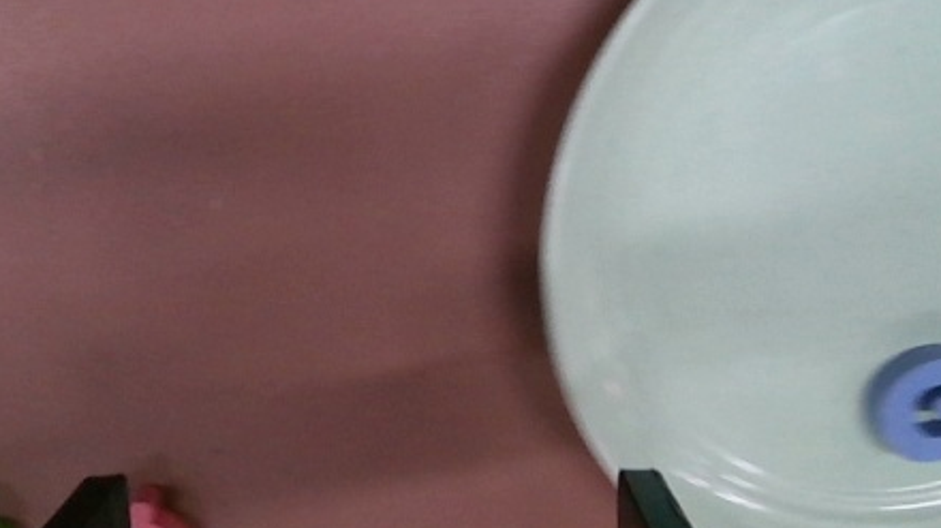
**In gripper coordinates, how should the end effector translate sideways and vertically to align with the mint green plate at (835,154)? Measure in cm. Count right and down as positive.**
(11.7, -6.1)

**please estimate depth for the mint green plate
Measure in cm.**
21.3

